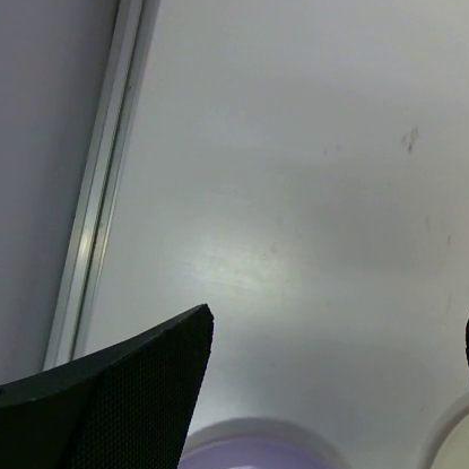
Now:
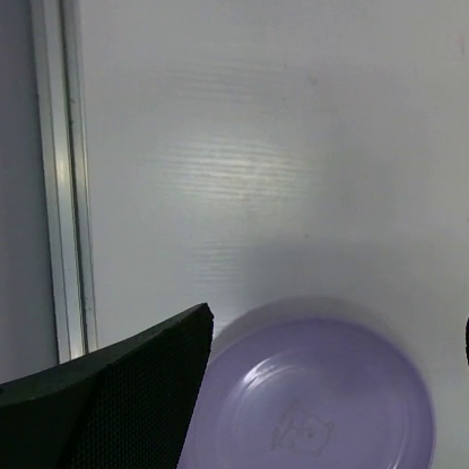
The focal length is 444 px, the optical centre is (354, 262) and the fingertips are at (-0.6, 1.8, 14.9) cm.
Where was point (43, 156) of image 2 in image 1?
[71, 235]
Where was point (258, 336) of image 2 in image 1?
[219, 447]
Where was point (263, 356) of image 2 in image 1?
[220, 467]
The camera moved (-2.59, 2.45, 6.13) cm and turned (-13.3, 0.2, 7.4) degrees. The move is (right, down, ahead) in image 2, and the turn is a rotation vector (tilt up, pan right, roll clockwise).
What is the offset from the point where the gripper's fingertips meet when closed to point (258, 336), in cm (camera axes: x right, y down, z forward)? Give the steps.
In image 1: (219, 447)
Lens distortion: small, but the parallax is too slight for a reliable depth
Depth by eye ~ 32.5 cm
Right of the camera = (x - centre x) * depth / focal length = (258 - 354) * 32.5 / 444 = -7.0 cm
Down from the camera = (y - centre y) * depth / focal length = (336 - 262) * 32.5 / 444 = 5.4 cm
From the fingertips = (right, down, depth) - fingertips = (-7.0, 5.4, 32.5) - (-0.6, 1.8, 14.9) = (-6.4, 3.6, 17.6) cm
Between the fingers? no
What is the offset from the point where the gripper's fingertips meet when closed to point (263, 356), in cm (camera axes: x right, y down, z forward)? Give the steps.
In image 1: (220, 467)
Lens distortion: small
Without the rotation = (220, 467) rotated by (13.3, -0.2, -7.4) degrees = (248, 367)
Disparity in x = 248 - 263 = -15 px
Pixels from centre = 248 - 354 = -106 px
Depth = (focal length * move right - pixels from centre * move ahead) / disparity = (444 * (-2.59) - (-106) * 6.13) / (-15) = (-1149.96 - (-649.78)) / (-15) = -500.18 / (-15) = 33.3 cm
Right of the camera = (x - centre x) * depth / focal length = (263 - 354) * 33.3 / 444 = -6.8 cm
Down from the camera = (y - centre y) * depth / focal length = (356 - 262) * 33.3 / 444 = 7.0 cm
From the fingertips = (right, down, depth) - fingertips = (-6.8, 7.0, 33.3) - (-0.6, 1.8, 14.9) = (-6.2, 5.2, 18.4) cm
Between the fingers? no
